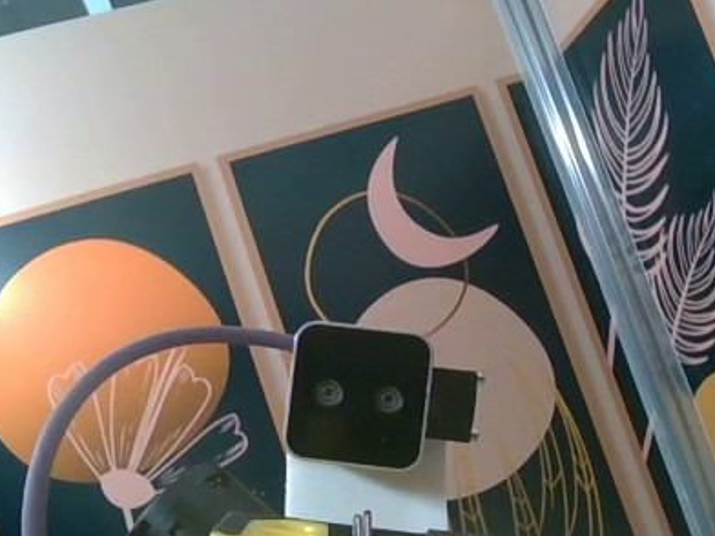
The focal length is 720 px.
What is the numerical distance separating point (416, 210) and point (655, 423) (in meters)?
0.375

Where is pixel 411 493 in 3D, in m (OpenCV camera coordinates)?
(0.016, 0.068, 0.212)

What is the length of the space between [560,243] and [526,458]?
258mm

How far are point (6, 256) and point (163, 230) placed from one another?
167 mm

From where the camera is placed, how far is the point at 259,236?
0.818 metres

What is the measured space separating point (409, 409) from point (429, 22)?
0.763 metres

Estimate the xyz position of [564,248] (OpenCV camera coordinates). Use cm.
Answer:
(24.7, -2.2, 86.8)

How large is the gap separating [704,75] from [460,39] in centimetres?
31.5

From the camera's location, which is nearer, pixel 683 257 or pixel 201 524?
pixel 201 524

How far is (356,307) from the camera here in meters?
0.820

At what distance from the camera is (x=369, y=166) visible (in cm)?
85.3

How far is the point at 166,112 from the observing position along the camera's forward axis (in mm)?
826

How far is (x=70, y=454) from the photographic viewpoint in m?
0.742

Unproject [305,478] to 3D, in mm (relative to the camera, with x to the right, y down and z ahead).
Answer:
(-16, 63, 212)

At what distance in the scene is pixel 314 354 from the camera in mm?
215

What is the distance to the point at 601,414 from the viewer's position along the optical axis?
834mm

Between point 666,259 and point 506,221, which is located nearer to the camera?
point 666,259

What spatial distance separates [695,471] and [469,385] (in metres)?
0.711

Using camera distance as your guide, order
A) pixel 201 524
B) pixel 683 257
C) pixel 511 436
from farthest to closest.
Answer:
1. pixel 511 436
2. pixel 683 257
3. pixel 201 524

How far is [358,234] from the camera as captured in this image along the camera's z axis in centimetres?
83.6

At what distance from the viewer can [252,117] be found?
2.759 feet

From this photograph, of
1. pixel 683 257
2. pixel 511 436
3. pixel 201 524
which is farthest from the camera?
pixel 511 436

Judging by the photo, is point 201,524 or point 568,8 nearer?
point 201,524
